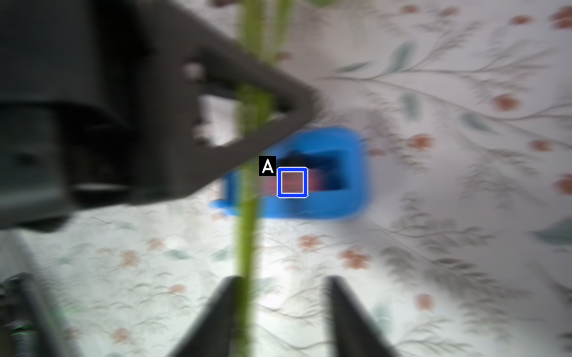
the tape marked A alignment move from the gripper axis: Right 4mm, up 31mm.
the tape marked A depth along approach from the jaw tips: 41mm.
